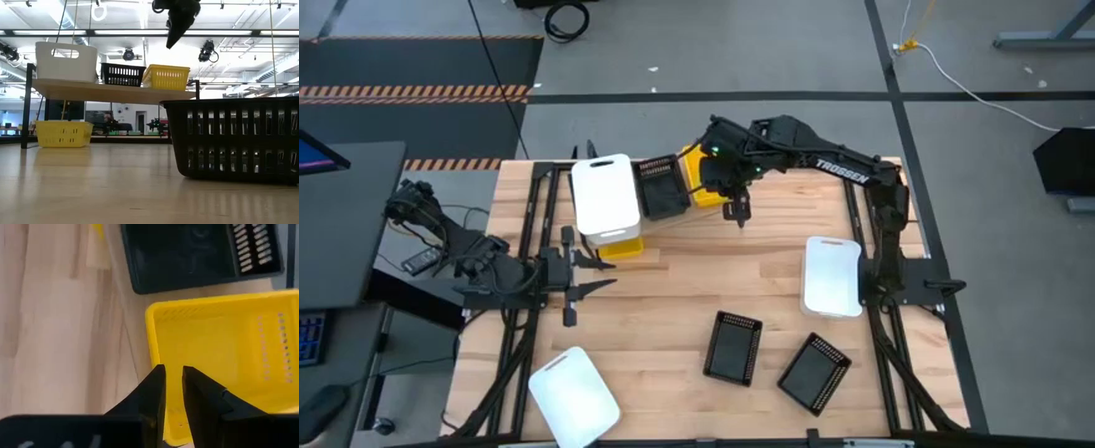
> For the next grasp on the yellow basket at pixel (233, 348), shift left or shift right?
right
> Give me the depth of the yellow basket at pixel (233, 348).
23.0 centimetres
